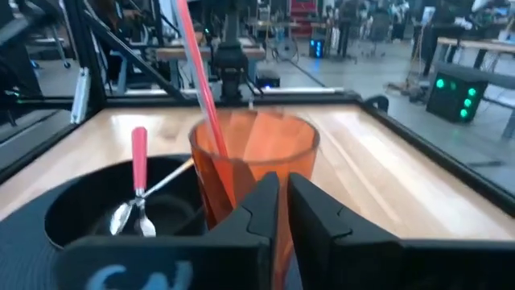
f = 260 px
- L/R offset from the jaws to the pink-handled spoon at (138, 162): Left 158 millimetres
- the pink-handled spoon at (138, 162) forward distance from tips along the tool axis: 198 millimetres
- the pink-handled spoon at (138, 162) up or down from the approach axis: Down
